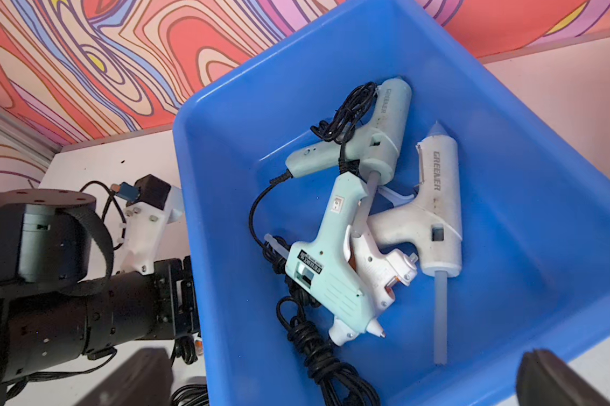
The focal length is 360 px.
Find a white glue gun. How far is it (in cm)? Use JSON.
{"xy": [423, 222], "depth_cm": 36.3}
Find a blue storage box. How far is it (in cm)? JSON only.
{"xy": [567, 261], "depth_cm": 30.3}
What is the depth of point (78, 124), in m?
0.692
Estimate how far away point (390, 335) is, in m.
0.356
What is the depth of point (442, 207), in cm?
36.1
